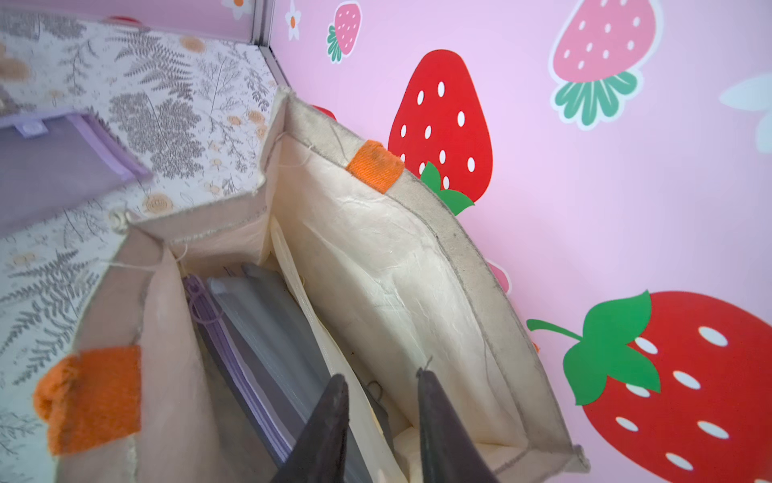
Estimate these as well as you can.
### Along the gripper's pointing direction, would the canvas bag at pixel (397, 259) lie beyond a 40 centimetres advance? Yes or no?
no

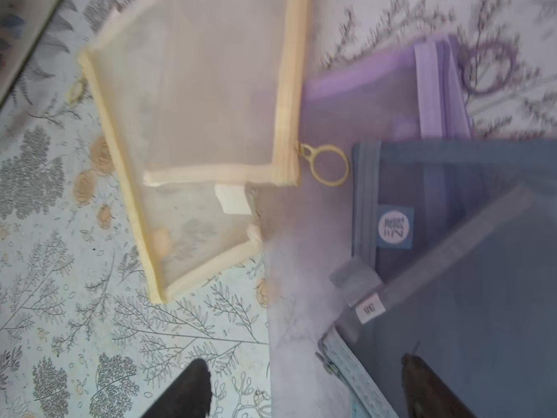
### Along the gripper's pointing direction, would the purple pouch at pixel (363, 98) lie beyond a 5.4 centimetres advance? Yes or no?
yes

